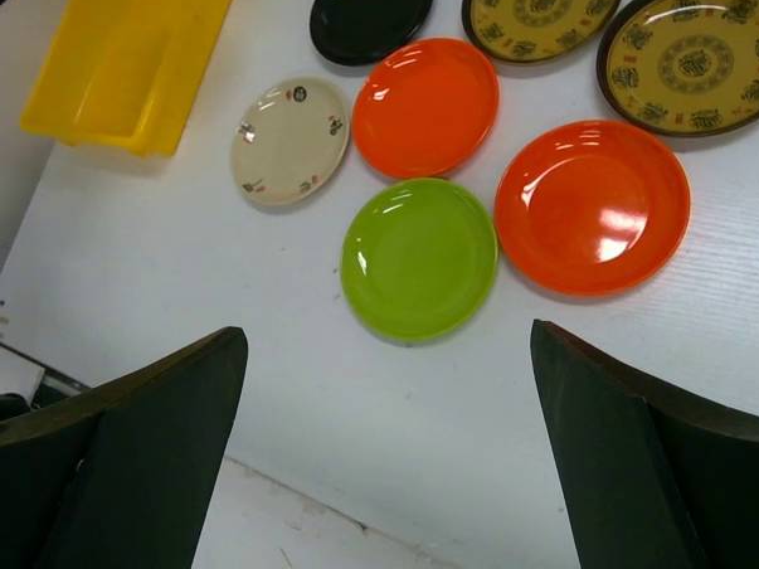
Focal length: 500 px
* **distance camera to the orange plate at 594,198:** 41 cm
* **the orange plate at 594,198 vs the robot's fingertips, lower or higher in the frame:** Higher
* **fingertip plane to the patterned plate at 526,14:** 41 cm
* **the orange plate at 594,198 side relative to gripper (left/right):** Right
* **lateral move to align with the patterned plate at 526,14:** Right by 12 cm
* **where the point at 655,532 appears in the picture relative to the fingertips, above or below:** Below
